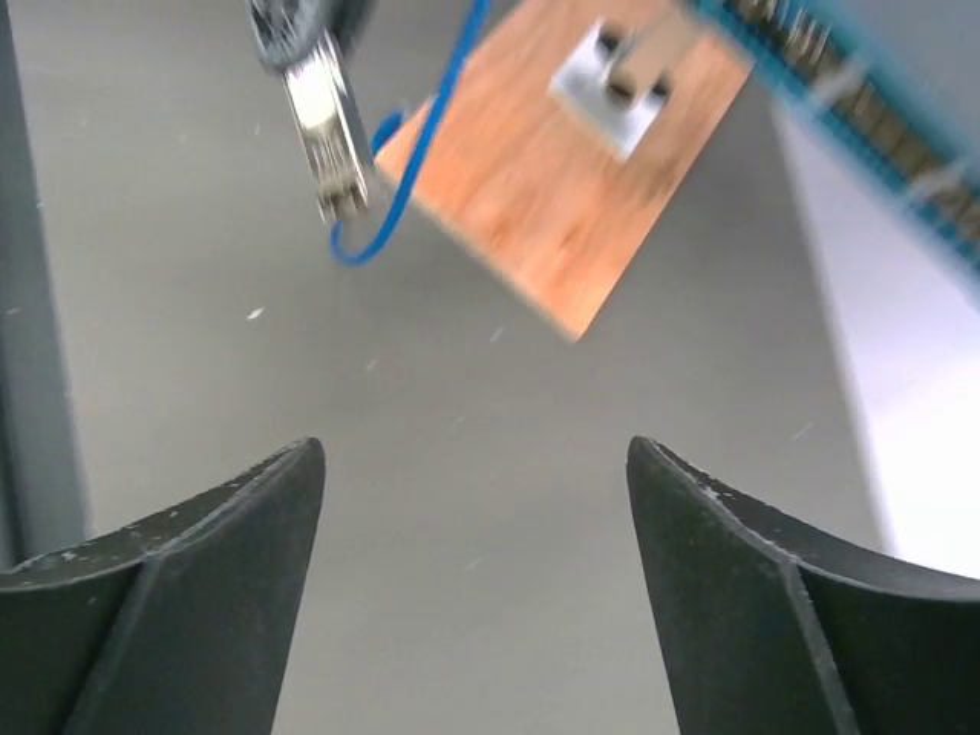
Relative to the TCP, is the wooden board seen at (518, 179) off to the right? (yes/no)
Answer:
yes
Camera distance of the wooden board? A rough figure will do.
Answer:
20 inches
